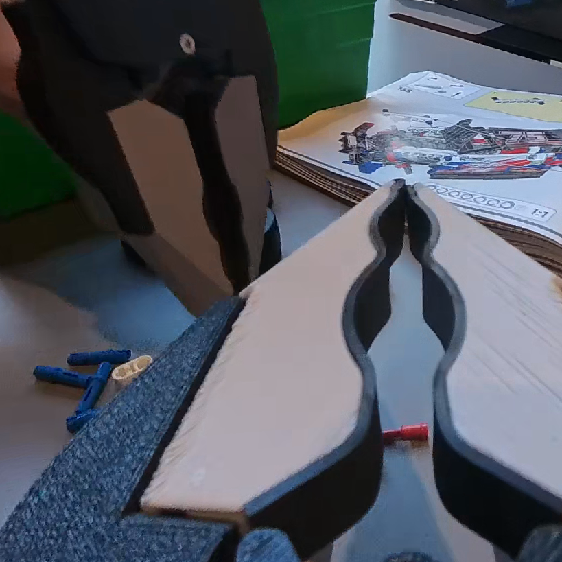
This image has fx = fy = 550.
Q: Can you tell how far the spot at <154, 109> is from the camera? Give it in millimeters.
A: 186 mm, roughly.
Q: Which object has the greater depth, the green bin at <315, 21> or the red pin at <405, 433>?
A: The green bin.
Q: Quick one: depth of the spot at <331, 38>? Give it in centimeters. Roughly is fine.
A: Close to 39 cm.
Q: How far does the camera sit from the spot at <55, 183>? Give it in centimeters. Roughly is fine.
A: It's roughly 36 cm from the lens.
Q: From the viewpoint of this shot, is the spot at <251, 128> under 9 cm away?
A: No.
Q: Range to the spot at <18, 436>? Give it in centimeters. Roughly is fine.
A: Roughly 24 cm from the viewpoint.
